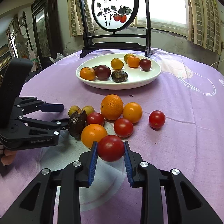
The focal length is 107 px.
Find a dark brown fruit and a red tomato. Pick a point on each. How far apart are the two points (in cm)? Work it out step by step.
Dark brown fruit: at (77, 123), depth ≈ 14.8 cm
Red tomato: at (110, 148), depth ≈ 10.1 cm
Difference in the image plane ≈ 5.3 cm
Depth difference = 14.8 - 10.1 = 4.7 cm
Distance = √(difference in the image plane² + depth difference²) = √(5.3² + 4.7²) = 7.1 cm
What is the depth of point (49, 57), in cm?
126.4
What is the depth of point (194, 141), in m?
0.141
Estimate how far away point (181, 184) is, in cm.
5.0
